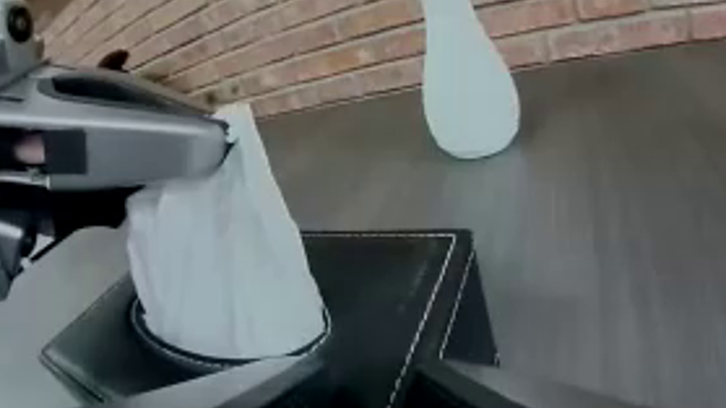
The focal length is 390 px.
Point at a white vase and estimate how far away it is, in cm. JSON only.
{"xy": [464, 87], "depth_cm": 39.3}
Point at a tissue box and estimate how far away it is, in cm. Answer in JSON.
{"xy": [389, 268], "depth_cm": 16.0}
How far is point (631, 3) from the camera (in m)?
0.545
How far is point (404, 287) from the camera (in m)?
0.147
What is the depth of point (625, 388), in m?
0.164
